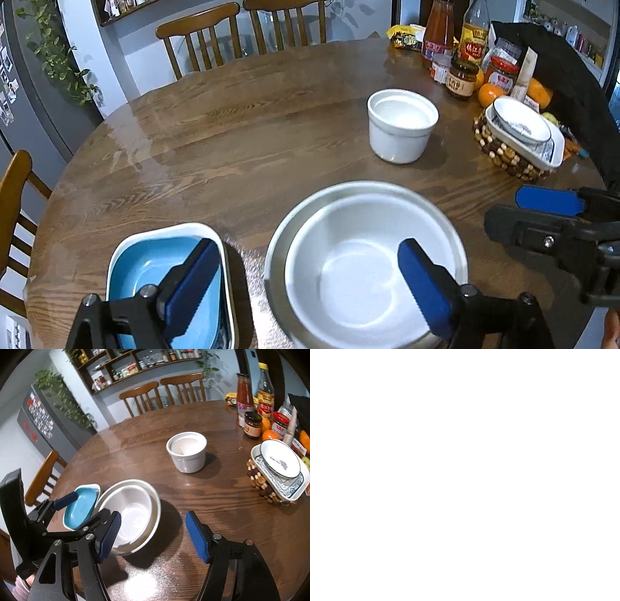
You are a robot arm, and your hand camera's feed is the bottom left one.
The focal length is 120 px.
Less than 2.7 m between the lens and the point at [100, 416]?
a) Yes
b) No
a
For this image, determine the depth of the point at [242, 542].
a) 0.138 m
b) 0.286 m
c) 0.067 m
a
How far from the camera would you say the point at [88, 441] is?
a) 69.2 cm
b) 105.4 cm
a
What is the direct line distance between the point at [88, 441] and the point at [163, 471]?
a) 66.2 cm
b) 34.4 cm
a
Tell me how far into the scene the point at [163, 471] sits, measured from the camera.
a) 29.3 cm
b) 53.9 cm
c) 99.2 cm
a
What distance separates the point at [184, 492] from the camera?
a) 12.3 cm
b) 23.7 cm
b
